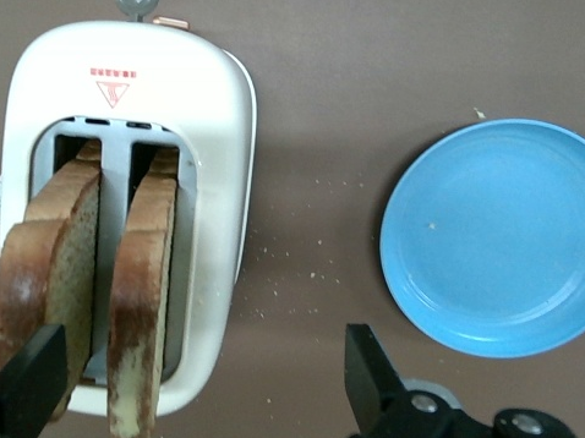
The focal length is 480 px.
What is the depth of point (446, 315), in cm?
40.3
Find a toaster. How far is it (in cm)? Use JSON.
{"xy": [208, 100], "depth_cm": 24.2}
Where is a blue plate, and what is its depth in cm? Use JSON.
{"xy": [507, 234], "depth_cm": 39.5}
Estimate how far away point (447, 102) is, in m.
0.389
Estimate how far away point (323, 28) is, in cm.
38.7
